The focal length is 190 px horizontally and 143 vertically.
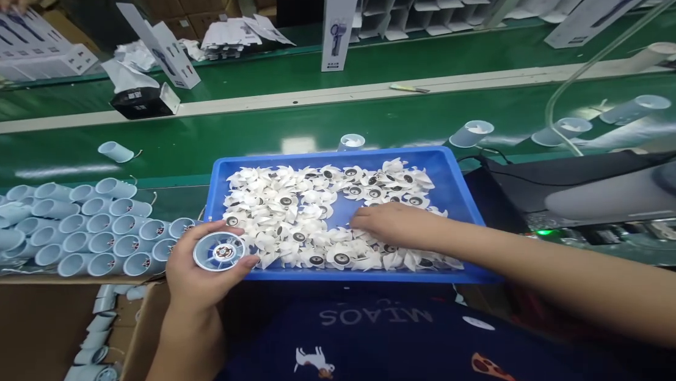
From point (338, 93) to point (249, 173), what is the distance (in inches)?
18.25

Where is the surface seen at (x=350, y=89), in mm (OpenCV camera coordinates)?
(28, -389, 634)

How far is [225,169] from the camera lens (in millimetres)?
364

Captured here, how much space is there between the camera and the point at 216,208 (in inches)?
12.24

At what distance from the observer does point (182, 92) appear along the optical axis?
690 mm

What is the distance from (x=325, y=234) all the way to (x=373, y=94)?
57.5 centimetres

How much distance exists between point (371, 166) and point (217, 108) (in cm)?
53.7

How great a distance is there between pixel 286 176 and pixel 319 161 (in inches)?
3.24

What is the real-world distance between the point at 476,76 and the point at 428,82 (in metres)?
0.133

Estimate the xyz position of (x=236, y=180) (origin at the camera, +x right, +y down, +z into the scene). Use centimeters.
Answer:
(-20.6, -3.0, 36.0)

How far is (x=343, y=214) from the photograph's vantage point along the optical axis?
0.418 m

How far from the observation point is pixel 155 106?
48.0 cm

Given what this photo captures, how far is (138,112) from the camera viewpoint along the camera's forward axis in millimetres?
477

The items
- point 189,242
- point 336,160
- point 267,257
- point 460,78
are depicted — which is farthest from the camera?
point 460,78

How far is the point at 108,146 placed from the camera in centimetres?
37.8

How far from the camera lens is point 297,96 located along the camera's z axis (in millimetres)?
611

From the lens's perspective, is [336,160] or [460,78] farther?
[460,78]

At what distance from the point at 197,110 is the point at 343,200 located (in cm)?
59.8

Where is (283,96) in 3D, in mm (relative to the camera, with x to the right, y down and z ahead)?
(-172, -385, 610)

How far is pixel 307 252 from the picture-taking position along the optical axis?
1.074 ft

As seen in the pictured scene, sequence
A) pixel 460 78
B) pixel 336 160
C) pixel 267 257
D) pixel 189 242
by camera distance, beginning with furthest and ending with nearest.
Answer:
pixel 460 78 > pixel 336 160 > pixel 267 257 > pixel 189 242
